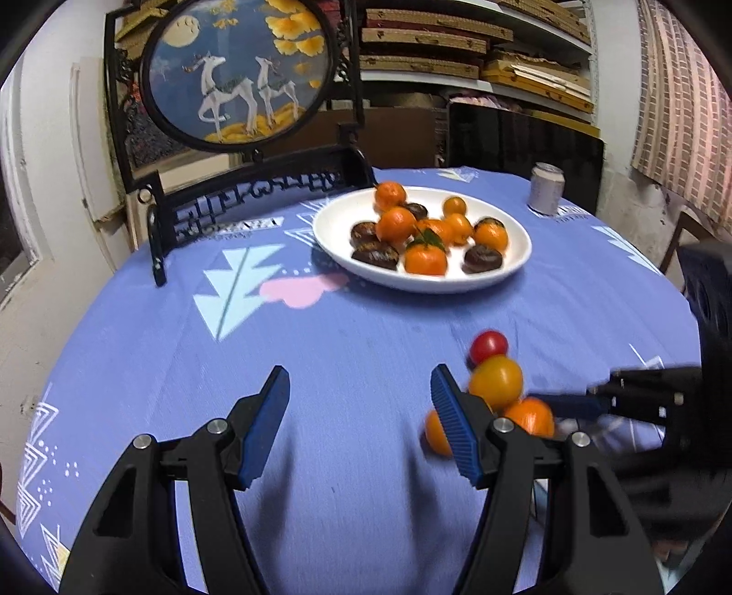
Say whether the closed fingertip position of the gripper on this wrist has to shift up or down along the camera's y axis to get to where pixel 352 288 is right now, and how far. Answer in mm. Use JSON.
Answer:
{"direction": "up", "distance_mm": 45}

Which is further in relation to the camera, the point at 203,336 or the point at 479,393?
the point at 203,336

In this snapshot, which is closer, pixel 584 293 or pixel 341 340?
pixel 341 340

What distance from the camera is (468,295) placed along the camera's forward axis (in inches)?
10.15

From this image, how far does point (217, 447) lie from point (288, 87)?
0.46 m

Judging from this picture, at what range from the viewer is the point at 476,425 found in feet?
0.25

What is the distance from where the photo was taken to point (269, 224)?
1.304 ft

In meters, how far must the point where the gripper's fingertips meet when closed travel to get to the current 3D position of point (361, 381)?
0.06

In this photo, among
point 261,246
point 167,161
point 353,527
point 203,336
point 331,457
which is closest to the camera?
point 353,527

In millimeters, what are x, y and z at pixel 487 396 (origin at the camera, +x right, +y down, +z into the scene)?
(74, 58, 149)

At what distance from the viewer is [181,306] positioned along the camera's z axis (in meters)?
0.26

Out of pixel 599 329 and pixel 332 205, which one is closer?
pixel 599 329

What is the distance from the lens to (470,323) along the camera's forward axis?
229 mm

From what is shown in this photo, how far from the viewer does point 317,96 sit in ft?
1.18

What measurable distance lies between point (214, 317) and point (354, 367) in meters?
0.14

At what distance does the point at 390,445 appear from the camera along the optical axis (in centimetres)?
15.3

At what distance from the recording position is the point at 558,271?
288 millimetres

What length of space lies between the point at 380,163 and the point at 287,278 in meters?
0.98

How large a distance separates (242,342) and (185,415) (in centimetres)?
8.0

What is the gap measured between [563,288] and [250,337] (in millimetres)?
330

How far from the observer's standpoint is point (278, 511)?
0.12m

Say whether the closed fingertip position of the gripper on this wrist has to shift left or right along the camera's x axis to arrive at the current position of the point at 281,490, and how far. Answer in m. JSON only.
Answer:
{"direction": "left", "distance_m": 0.046}

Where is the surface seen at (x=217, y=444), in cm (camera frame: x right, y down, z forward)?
(-4.2, 4.2, 6.5)

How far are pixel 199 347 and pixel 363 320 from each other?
0.15 meters

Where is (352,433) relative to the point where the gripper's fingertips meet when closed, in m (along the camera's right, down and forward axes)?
(-0.006, 0.048, 0.029)

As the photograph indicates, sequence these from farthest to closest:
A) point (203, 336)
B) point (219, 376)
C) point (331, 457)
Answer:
point (203, 336) > point (219, 376) > point (331, 457)

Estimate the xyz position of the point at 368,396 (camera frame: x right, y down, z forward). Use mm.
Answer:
(3, 65, 181)
